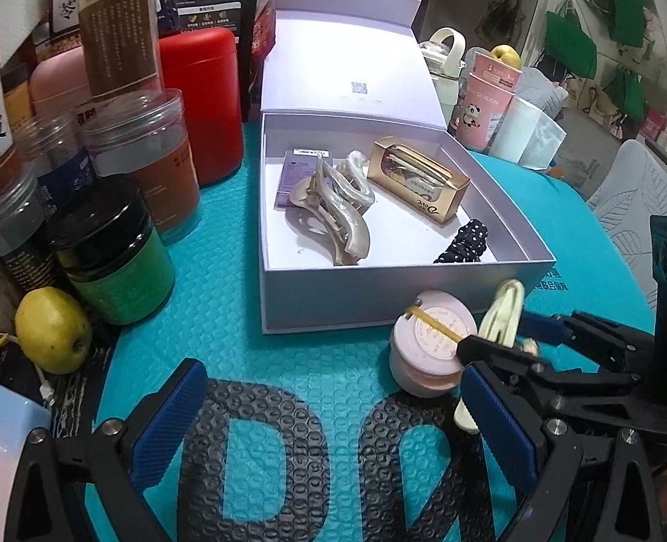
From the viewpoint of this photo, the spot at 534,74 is 57.3 cm away.
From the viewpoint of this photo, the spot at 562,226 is 35.1 cm away.
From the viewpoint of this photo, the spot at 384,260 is 24.6 cm away.
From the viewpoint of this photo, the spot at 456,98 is 40.2 cm away.
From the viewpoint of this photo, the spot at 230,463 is 13.2 cm away.
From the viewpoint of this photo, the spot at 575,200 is 41.9 cm away.
